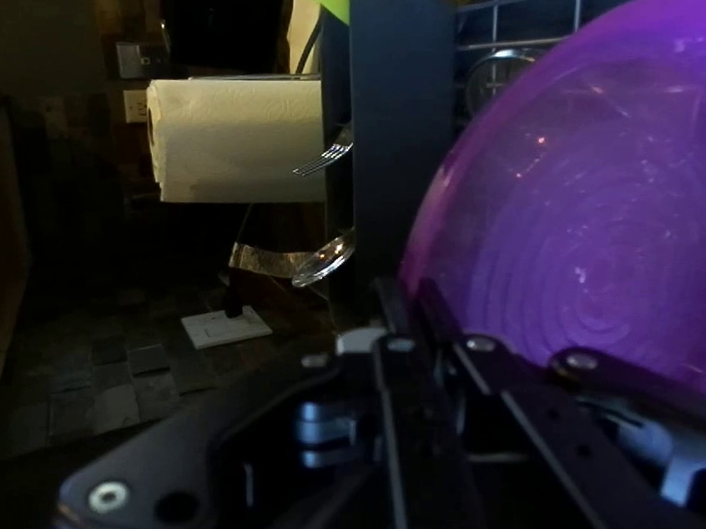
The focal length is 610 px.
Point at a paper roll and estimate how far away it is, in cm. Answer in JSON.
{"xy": [236, 128], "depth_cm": 65.1}
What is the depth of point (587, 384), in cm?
11.4
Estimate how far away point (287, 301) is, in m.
1.014
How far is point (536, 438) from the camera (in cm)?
9.1
